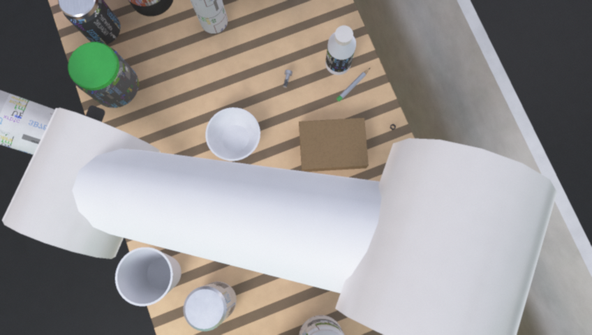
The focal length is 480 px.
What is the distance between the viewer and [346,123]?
2.812 feet

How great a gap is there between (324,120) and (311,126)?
0.027 m

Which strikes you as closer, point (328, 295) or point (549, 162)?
point (549, 162)

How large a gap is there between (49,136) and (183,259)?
451 mm

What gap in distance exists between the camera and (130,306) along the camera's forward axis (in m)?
1.497

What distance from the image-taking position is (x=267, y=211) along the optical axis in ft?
1.091

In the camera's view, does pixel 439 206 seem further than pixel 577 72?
No

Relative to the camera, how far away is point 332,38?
813 millimetres

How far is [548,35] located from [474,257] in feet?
5.456

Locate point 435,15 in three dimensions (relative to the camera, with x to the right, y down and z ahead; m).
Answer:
(0.255, -0.277, 0.867)

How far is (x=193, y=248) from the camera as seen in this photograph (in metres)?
0.375

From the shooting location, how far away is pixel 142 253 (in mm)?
774

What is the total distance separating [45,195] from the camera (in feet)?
1.388

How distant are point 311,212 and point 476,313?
0.117m

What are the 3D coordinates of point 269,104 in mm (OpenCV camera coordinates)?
(-51, -119, 897)

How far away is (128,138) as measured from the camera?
0.447 metres

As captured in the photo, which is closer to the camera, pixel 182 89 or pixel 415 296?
pixel 415 296

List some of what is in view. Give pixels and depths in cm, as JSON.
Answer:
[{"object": "bowl", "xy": [232, 134], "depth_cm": 88.3}, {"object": "can", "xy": [209, 306], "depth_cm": 71.6}, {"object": "bottle", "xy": [340, 50], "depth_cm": 81.1}, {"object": "cup", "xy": [146, 276], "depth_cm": 83.9}]
